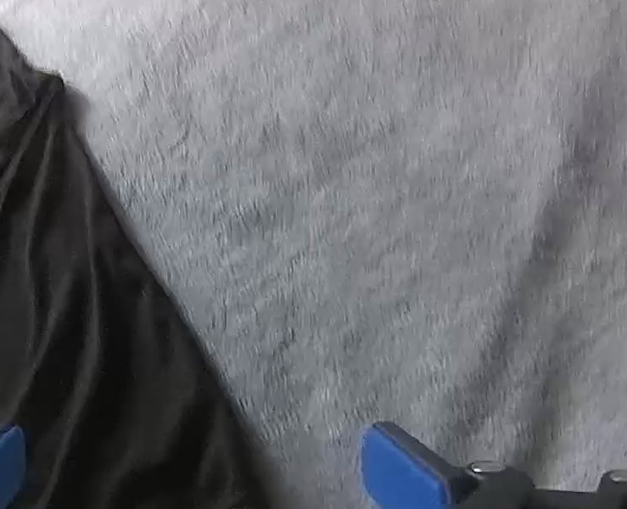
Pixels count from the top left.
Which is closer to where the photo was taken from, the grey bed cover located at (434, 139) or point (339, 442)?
Point (339, 442).
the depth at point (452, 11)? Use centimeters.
Roughly 31.0 centimeters.
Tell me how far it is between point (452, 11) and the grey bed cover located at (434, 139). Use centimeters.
Roughly 8.0 centimeters.
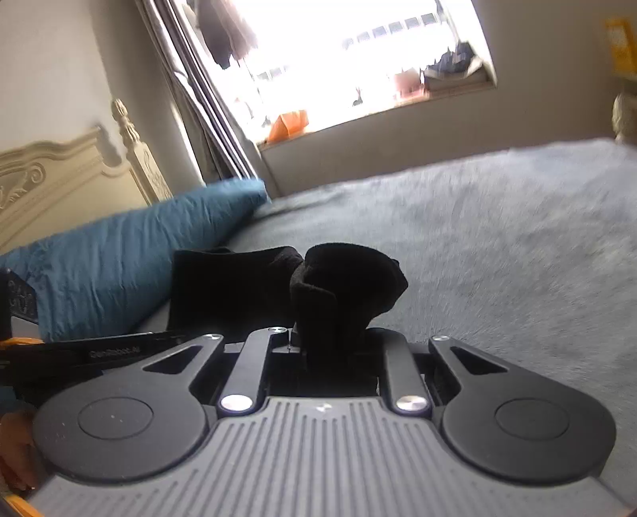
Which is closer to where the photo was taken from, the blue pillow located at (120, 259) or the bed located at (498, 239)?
The bed.
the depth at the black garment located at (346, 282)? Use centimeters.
Roughly 9.5 centimeters.
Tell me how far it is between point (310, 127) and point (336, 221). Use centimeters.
Roughly 116.7 centimeters.
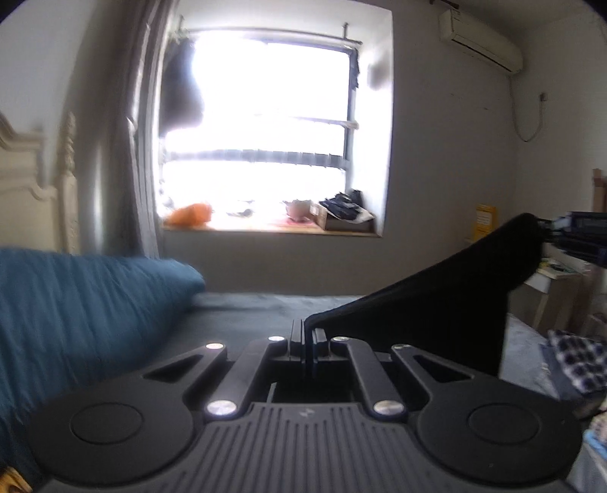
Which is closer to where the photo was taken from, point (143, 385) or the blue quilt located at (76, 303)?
Point (143, 385).
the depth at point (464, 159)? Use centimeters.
Roughly 178.6 centimeters.
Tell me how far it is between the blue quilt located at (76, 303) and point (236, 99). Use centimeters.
Roughly 201.6 centimeters.
